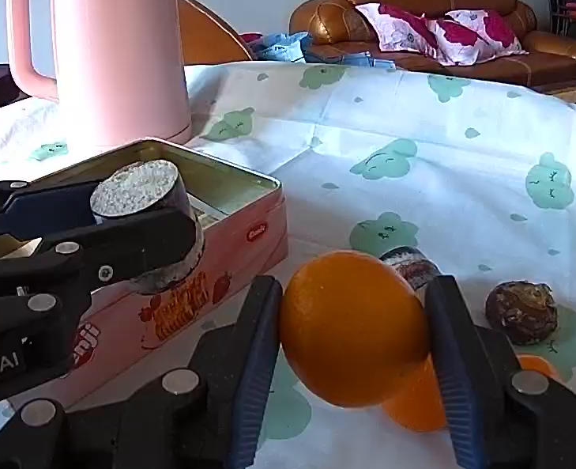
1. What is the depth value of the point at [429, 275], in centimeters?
22.9
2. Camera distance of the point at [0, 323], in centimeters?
9.0
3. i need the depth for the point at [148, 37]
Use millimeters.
413
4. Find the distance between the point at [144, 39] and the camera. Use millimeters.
410
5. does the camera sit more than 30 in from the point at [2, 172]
no
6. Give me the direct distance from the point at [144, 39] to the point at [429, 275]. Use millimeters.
337
